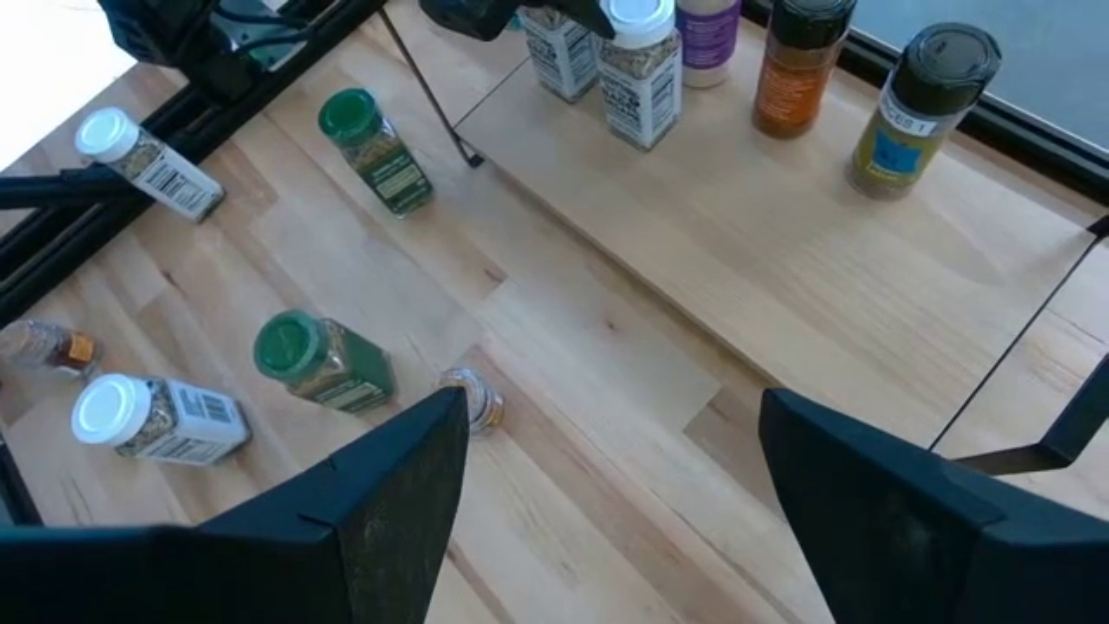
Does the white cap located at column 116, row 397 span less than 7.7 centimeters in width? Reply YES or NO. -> YES
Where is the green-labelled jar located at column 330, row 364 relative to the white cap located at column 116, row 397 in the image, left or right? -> Right
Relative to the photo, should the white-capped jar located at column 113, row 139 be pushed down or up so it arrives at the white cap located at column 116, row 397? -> Down
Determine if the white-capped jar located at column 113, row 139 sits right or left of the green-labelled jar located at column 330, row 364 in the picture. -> Left
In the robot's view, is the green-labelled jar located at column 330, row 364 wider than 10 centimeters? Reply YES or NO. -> NO
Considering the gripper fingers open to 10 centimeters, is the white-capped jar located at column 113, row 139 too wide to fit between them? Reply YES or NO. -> NO
